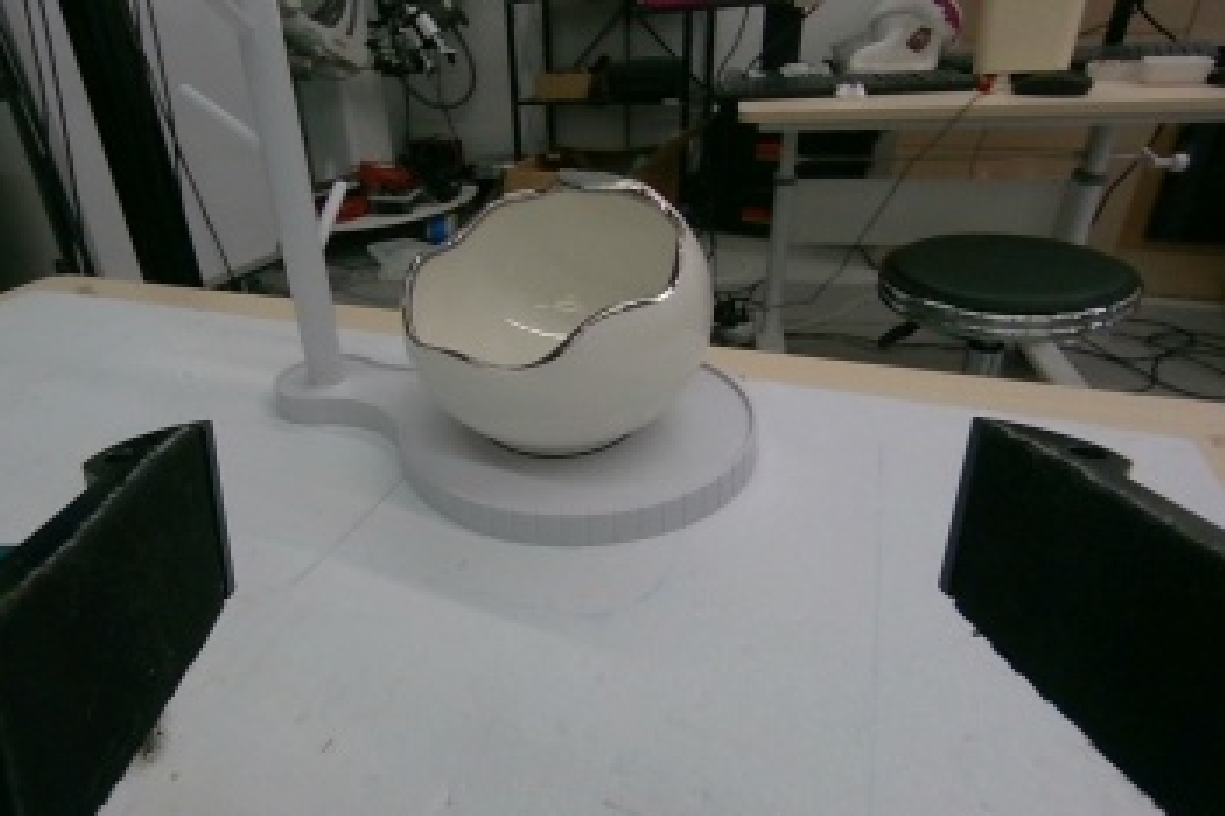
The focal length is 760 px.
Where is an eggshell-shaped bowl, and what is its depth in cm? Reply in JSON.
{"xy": [558, 306], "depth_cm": 38.6}
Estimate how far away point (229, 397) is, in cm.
43.9
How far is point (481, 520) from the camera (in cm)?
31.3
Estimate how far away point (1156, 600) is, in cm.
6.5
